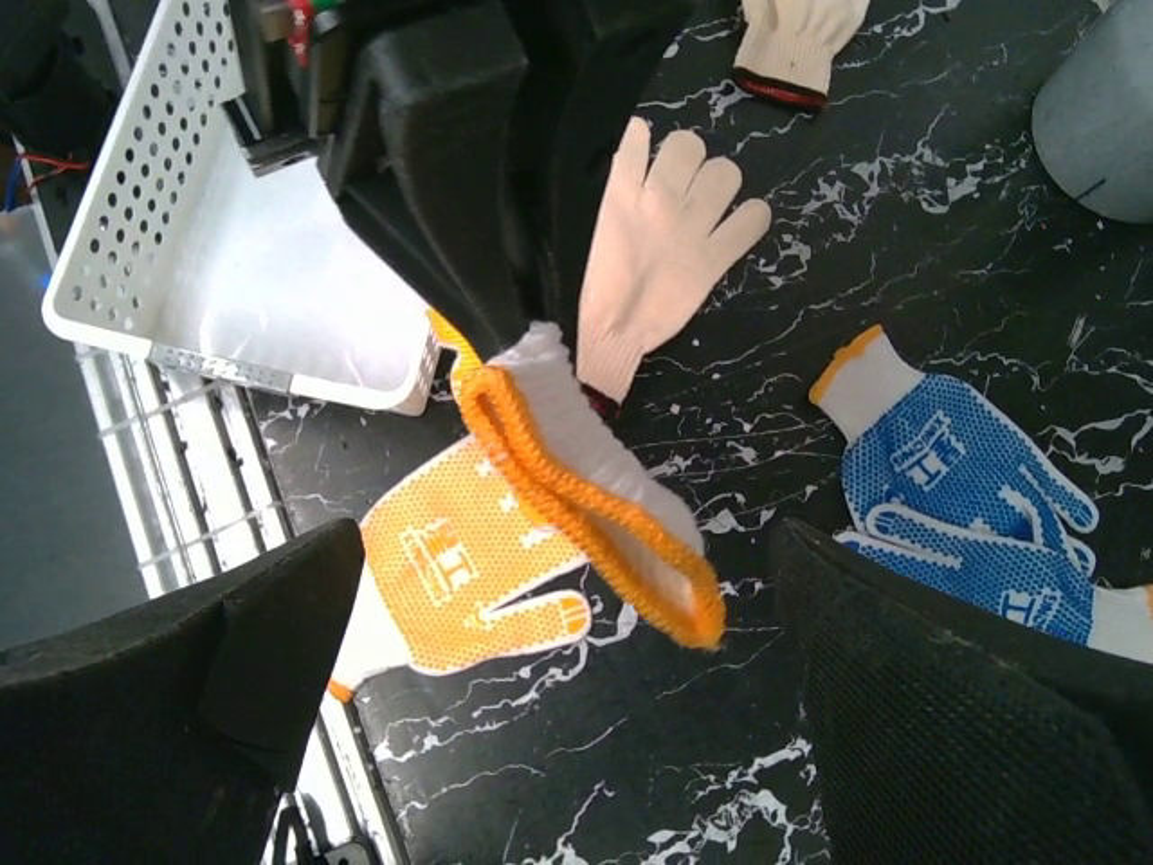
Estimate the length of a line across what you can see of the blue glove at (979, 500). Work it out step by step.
Real size ≈ 21.7 cm
Edges: (811, 390), (1091, 574)
Size in pixels = √((1091 - 811)² + (574 - 390)²) = 335 px
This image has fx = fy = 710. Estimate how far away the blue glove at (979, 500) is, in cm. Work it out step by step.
Depth = focal length × real size / size in pixels = 710 × 21.7 / 335 = 46.0 cm
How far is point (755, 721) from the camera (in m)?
0.434
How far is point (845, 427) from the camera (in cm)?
46.6
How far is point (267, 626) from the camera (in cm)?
10.3
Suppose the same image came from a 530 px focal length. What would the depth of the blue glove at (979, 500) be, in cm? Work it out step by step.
Depth = focal length × real size / size in pixels = 530 × 21.7 / 335 = 34.3 cm
